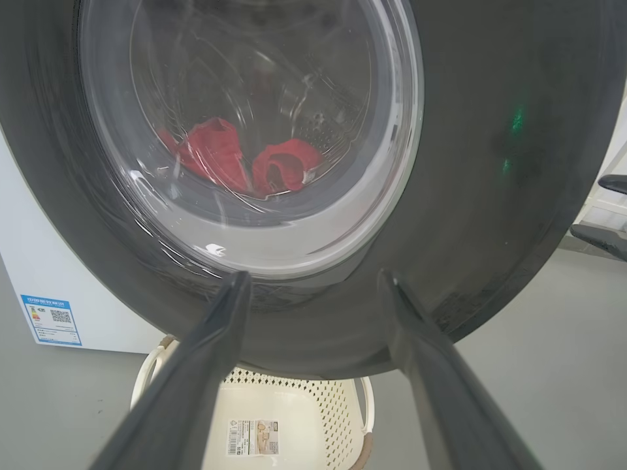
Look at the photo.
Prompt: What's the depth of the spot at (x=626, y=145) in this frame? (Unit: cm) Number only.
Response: 127.7

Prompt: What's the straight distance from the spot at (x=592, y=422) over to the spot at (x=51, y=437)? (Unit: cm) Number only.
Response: 104.9

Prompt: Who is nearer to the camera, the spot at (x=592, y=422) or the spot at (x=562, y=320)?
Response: spot at (x=592, y=422)

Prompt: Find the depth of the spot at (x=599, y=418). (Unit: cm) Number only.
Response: 71.3

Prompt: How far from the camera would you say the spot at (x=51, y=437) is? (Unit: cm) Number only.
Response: 38.6

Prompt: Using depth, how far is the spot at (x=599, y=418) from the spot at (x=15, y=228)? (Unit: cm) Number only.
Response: 118.2

